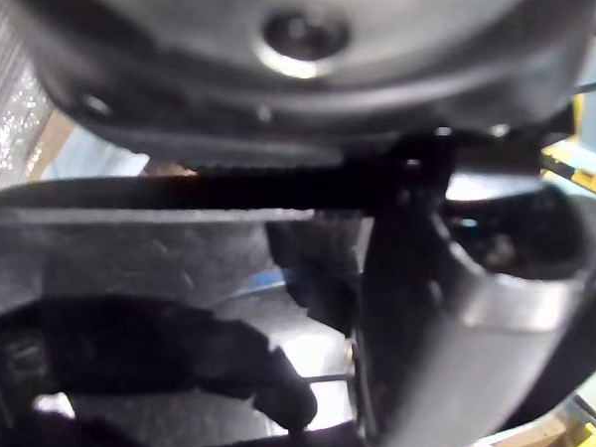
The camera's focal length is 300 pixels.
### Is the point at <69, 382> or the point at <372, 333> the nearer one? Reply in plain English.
The point at <372, 333>.

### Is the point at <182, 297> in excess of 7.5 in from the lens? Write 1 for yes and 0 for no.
0

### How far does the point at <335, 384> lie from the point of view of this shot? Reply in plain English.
4.4 in from the camera.

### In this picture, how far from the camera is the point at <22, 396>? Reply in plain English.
The point at <22, 396> sits about 3.7 in away.

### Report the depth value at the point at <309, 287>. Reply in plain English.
Approximately 3.7 in.

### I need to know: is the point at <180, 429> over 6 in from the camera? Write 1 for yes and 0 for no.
0

